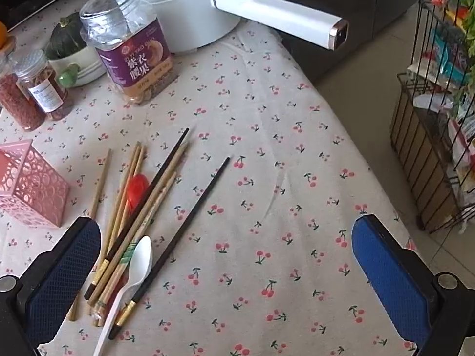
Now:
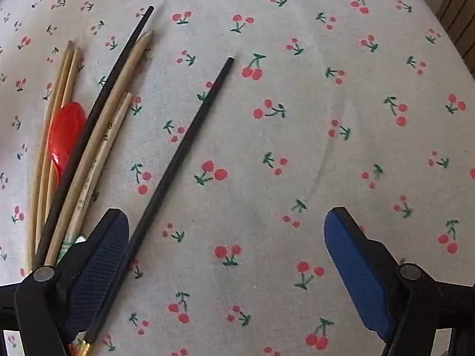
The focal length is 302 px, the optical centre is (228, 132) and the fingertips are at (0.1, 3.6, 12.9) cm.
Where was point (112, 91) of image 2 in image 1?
[165, 170]
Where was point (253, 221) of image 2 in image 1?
[235, 231]
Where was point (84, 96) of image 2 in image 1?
[147, 172]
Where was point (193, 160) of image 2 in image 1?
[207, 204]
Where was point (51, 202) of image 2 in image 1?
[123, 224]
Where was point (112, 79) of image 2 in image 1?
[165, 164]
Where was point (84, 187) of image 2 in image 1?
[146, 216]
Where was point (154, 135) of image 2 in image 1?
[187, 192]
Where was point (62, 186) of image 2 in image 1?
[132, 217]
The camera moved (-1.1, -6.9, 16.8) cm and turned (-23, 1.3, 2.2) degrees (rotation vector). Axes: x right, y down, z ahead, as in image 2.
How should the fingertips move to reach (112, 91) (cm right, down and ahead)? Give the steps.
In image 1: (165, 170)
Lens distortion: too large to triangulate
Depth by eye ≈ 17.9 cm
Right of the camera ≈ -7.3 cm
Down from the camera ≈ -2.6 cm
Offset = (right, down, depth) − fingertips = (-7.3, -2.6, 17.9) − (0.1, 3.6, 12.9) = (-7.4, -6.2, 5.0) cm
Between the fingers? no
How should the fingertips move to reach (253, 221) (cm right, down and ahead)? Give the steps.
In image 1: (235, 231)
Lens distortion: small
Without the rotation = (235, 231) rotated by (23, -1.3, -2.2) degrees = (229, 106)
Shift in y = 106 − 221 = -115 px
Pixels from centre = 106 − 132 = -26 px
Depth = (focal length × move down − pixels from centre × move ahead) / shift = (302 × (-6.9) − (-26) × 16.8) / (-115) = (-2083.8 − (-436.8)) / (-115) = -1647 / (-115) = 14.3 cm
Right of the camera = (x − centre x) × depth / focal length = (253 − 228) × 14.3 / 302 = 1.2 cm
Down from the camera = (y − centre y) × depth / focal length = (221 − 132) × 14.3 / 302 = 4.2 cm
Offset = (right, down, depth) − fingertips = (1.2, 4.2, 14.3) − (0.1, 3.6, 12.9) = (1.1, 0.6, 1.4) cm
Between the fingers? maybe
